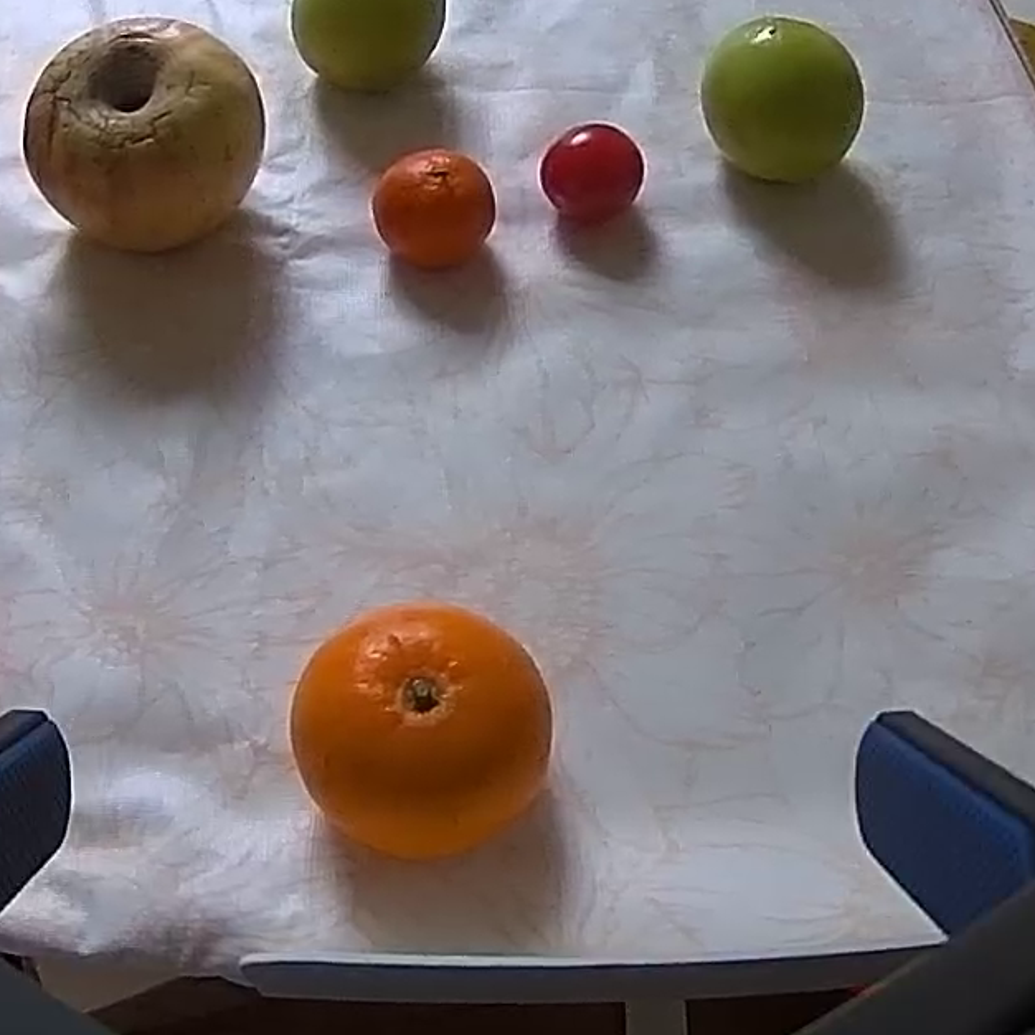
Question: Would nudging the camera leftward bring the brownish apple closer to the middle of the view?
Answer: yes

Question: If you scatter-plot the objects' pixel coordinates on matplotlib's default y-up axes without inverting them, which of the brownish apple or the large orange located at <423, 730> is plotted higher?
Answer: the large orange

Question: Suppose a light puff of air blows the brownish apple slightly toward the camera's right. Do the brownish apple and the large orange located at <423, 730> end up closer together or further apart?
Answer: closer together

